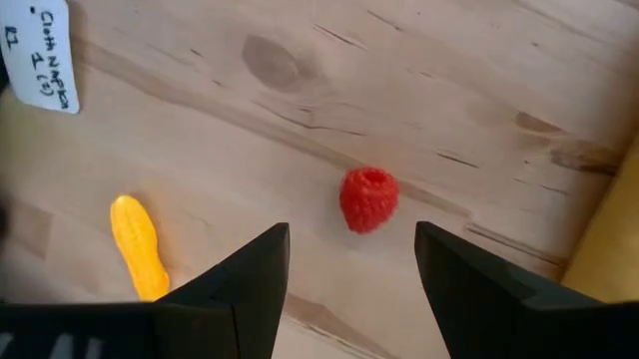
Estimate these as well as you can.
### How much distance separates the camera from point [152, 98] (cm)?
14.3 centimetres, roughly.

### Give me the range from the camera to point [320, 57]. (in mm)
Estimated at 129 millimetres.

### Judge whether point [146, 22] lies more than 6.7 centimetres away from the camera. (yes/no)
yes

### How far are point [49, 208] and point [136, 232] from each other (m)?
roughly 0.057 metres

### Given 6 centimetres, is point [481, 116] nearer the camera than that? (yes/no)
no

